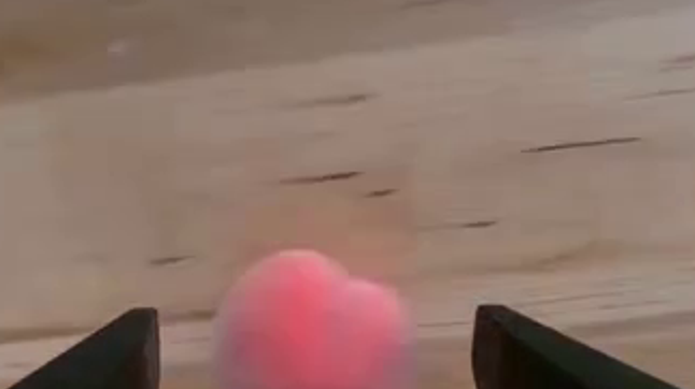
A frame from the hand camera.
> i need the depth for point (x=216, y=239)
4.9 inches
> Has point (x=569, y=22) got more than 10 inches of space between it and the camera?
no
> Along the viewing direction, how far away is the pink fruit @ (x=308, y=347)?
5.0 inches
> Determine the distance from point (x=171, y=183) to the pink fruit @ (x=308, y=347).
1.5 inches
> What depth does the camera see point (x=399, y=59) at?
4.5 inches
> What's the as-the-crow-flies distance from point (x=216, y=239) to point (x=569, y=22)?
2.7 inches
> What's the camera's distance to point (x=313, y=31)?
4.3 inches
